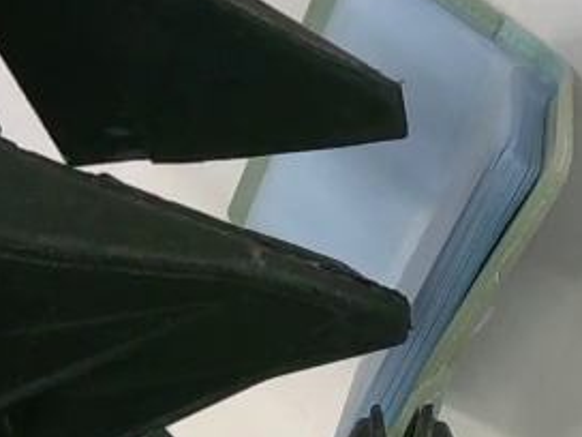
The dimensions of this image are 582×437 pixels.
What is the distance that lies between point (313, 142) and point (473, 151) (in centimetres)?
4.5

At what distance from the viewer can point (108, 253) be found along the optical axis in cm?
12.3

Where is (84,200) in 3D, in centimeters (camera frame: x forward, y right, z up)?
(12.4, -2.8, 0.2)

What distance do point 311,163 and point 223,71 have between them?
7.4 centimetres

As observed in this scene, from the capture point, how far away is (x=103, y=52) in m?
0.180

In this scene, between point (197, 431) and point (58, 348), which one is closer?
point (58, 348)

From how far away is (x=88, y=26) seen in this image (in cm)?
17.6

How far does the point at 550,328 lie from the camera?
0.682 ft

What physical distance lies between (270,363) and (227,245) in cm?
3.0

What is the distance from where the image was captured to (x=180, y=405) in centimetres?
15.7

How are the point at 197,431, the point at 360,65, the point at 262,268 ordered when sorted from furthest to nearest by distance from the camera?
the point at 197,431 → the point at 360,65 → the point at 262,268

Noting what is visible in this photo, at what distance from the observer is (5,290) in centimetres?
13.5

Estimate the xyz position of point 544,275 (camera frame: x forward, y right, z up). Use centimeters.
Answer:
(20.8, 6.5, -1.4)

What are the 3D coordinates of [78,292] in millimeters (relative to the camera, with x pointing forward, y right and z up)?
(136, -32, -12)

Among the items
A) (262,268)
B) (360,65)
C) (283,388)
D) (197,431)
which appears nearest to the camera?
(262,268)

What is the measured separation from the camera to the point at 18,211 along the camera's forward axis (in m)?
0.116

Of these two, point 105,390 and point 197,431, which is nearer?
point 105,390

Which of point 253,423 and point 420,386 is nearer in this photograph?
point 420,386

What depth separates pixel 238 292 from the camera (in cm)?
13.9

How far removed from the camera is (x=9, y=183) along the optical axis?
0.118 m

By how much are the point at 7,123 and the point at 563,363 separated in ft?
0.915

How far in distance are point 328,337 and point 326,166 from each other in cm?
10.3

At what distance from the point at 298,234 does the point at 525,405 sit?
87mm
